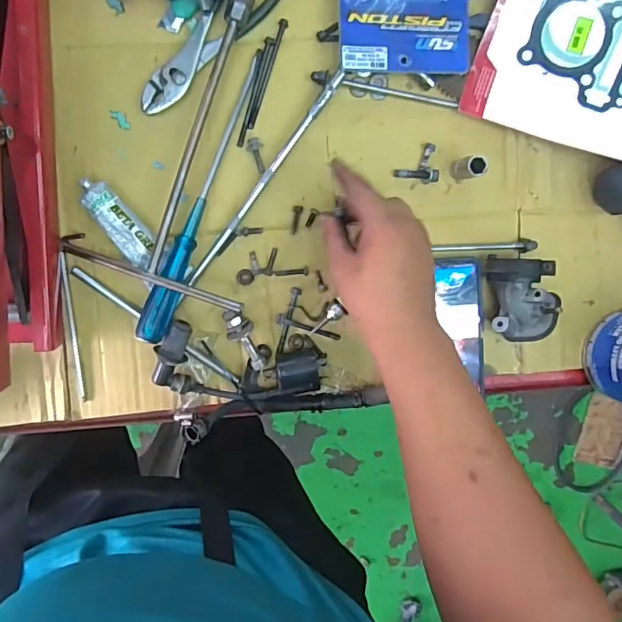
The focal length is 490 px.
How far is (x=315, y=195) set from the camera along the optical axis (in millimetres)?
485

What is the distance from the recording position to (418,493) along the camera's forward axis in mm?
363

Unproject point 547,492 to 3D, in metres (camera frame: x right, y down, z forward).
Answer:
(0.662, 0.505, 1.468)

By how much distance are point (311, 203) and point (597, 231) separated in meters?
0.314

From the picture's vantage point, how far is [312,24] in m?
0.460

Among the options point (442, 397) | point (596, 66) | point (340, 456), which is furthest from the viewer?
point (340, 456)

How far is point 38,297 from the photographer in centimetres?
42.7

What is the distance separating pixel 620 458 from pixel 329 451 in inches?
32.31

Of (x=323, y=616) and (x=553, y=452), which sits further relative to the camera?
(x=553, y=452)

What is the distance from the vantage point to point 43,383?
47.5 cm

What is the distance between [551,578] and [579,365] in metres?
0.318

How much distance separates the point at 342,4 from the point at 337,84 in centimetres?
7.0

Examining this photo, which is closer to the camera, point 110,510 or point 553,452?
point 110,510

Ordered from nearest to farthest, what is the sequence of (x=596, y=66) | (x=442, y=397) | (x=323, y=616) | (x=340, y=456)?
(x=442, y=397)
(x=323, y=616)
(x=596, y=66)
(x=340, y=456)

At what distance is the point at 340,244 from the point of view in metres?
0.416

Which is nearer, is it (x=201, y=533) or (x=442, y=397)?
(x=442, y=397)

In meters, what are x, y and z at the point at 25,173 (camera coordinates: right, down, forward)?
(-0.249, -0.120, 0.401)

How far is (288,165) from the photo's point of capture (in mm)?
479

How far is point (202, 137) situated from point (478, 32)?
0.970 ft

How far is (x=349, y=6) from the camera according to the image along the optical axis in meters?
0.434

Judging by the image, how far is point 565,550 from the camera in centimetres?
32.3

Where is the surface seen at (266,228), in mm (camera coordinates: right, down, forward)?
(-46, -84, 481)

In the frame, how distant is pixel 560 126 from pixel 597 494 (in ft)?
4.250
